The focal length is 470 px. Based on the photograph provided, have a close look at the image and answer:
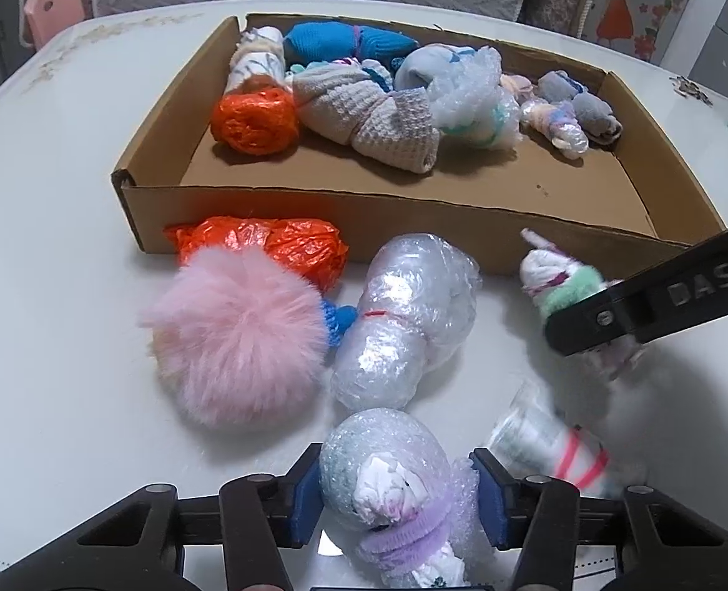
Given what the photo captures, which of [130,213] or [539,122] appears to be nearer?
[130,213]

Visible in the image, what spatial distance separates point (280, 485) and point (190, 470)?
0.07m

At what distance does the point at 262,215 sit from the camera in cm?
18.9

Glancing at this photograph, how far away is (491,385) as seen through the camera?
189mm

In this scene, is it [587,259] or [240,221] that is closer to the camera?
[240,221]

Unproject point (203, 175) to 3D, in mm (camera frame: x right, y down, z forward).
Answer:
(-89, -69, 251)

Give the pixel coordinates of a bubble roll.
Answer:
[404, 328]

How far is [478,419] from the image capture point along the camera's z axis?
0.18 meters

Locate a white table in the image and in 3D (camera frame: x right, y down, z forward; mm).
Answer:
(30, 191), at (-215, -75, 249)

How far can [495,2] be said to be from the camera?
3.331 ft

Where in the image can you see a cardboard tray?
(378,218)

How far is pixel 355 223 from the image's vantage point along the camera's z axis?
195 mm

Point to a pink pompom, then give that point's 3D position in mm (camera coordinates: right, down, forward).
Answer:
(235,340), at (-39, 13, 140)

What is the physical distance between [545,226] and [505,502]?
130 mm

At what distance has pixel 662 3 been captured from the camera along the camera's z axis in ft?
3.70

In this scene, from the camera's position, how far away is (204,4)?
0.47 meters

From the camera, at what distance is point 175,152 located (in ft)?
0.78

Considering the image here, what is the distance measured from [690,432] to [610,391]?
50mm

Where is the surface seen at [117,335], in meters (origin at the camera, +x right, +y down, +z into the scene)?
(-0.108, 0.014, 0.189)

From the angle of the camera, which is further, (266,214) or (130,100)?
(130,100)

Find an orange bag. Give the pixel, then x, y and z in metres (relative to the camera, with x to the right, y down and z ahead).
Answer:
(273, 247), at (-0.034, -0.018, 0.177)

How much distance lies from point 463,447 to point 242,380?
0.09m
